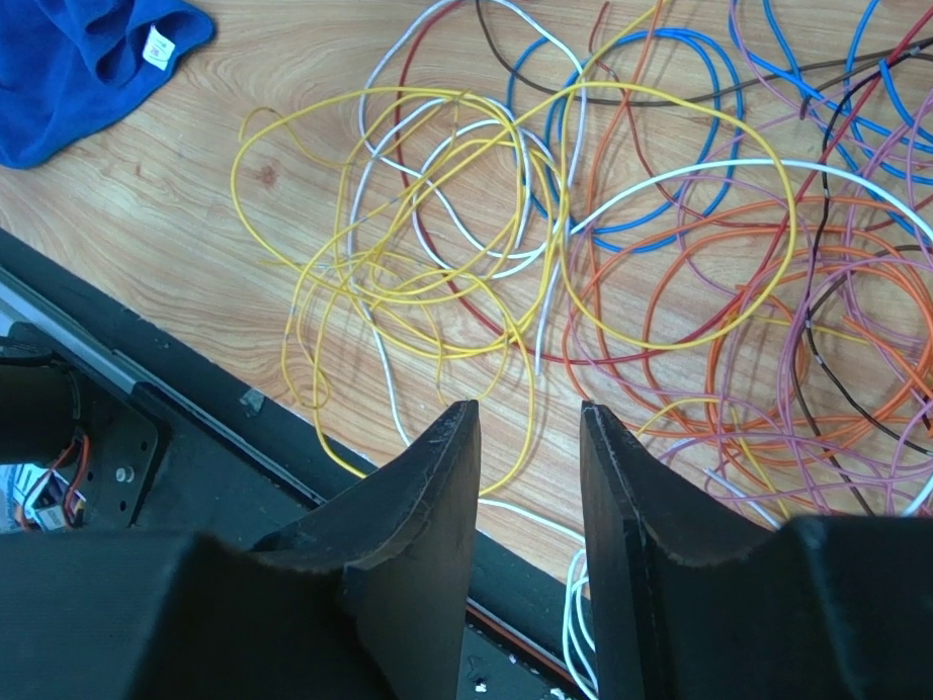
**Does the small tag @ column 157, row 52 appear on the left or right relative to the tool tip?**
Left

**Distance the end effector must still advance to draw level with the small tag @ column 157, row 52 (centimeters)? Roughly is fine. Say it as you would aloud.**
Thirty-four centimetres

